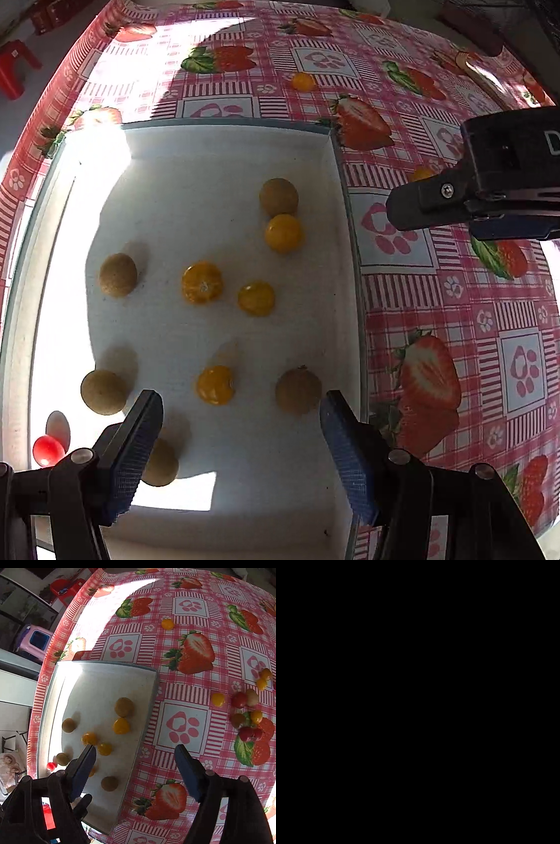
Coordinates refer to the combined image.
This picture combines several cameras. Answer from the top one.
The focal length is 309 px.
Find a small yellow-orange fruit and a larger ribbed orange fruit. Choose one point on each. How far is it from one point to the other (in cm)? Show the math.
Small yellow-orange fruit: pixel (216, 385), depth ~ 15.8 cm
Larger ribbed orange fruit: pixel (202, 283), depth ~ 17.3 cm
Difference across the image ~ 5.6 cm
Depth difference = 17.3 - 15.8 = 1.5 cm
Distance = sqrt(difference across the image**2 + depth difference**2) = sqrt(5.6**2 + 1.5**2) = 5.8 cm
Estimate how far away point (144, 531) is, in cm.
15.0
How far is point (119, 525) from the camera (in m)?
0.150
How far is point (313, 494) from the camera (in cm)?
16.0
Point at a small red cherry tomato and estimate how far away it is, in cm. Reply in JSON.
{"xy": [48, 450], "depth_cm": 14.7}
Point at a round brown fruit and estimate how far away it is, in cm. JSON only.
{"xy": [162, 464], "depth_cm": 14.5}
